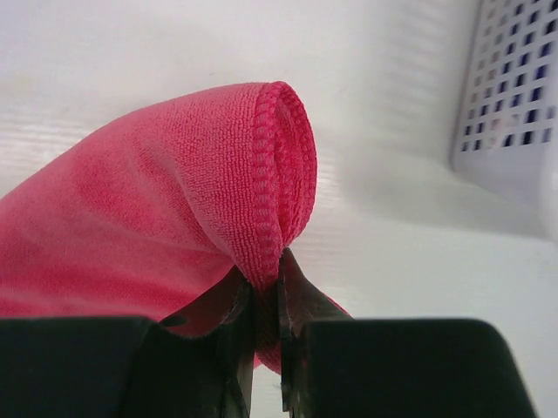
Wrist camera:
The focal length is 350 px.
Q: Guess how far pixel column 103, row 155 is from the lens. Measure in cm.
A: 14.9 cm.
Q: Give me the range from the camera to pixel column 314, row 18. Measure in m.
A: Roughly 0.206 m.
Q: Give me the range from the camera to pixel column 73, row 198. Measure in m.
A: It's about 0.154 m away.
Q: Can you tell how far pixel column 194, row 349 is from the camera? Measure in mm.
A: Looks like 44 mm.
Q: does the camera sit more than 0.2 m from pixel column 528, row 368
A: yes
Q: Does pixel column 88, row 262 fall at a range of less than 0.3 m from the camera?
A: yes
